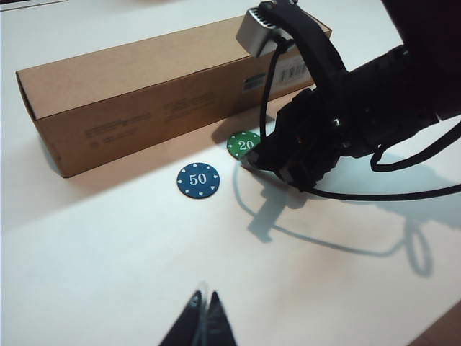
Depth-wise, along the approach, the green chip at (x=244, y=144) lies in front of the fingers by 233 mm.
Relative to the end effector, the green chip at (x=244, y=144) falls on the right.
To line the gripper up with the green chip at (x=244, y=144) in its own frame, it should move 15 mm right and 52 mm down.
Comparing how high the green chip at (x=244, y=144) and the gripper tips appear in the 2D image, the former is higher.
